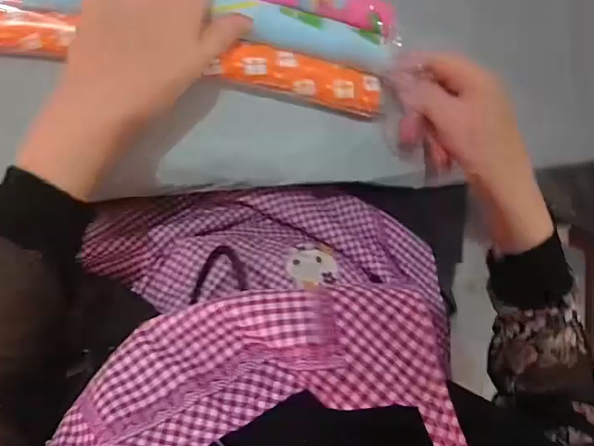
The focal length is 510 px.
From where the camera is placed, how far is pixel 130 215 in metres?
0.42

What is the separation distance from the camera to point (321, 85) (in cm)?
35.1

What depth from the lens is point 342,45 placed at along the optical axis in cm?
35.0

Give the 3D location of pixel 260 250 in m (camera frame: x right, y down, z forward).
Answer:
(-0.029, 0.022, 0.401)

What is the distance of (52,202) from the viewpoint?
283 mm

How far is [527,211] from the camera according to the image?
31.9 cm

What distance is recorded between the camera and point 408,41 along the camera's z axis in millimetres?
364

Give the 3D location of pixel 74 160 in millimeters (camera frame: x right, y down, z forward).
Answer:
(-128, -40, 278)

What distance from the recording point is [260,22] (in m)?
0.34

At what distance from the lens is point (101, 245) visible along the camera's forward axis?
384 millimetres

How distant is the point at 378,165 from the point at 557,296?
0.18m

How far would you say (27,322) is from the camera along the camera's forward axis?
26.2 centimetres

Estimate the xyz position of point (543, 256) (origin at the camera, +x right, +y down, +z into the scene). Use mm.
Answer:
(201, 18, 375)
